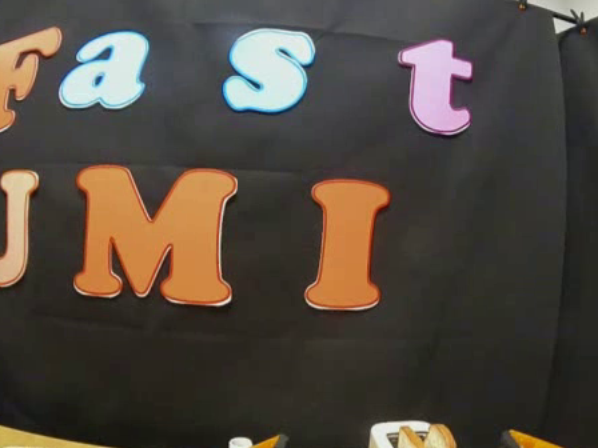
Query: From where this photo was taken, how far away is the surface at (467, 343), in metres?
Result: Approx. 0.922 m
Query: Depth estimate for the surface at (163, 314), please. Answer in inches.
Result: Approx. 34.8 in
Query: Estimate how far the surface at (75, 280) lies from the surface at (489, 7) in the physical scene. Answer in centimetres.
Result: Approx. 134.5 cm
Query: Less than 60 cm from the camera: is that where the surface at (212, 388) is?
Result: Nope
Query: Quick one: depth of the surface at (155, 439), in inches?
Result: Approx. 34.2 in
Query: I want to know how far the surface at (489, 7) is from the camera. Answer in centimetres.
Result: Approx. 99.6 cm
